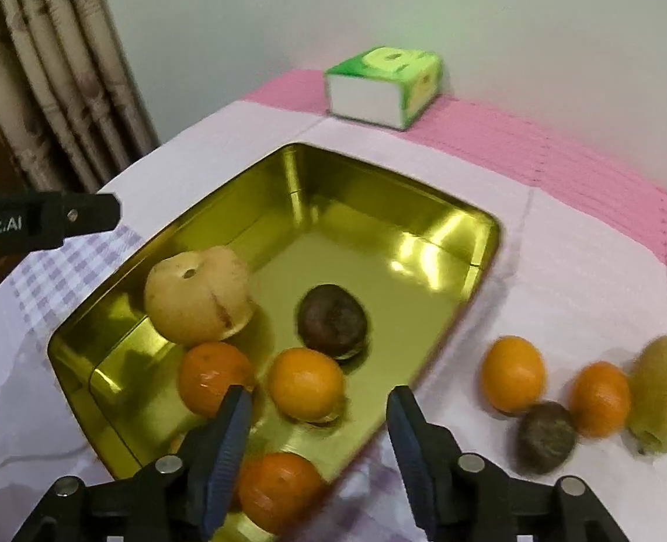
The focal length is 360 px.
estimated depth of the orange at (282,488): 5 inches.
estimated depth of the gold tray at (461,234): 9 inches.
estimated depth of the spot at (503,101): 15 inches.
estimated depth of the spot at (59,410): 7 inches.
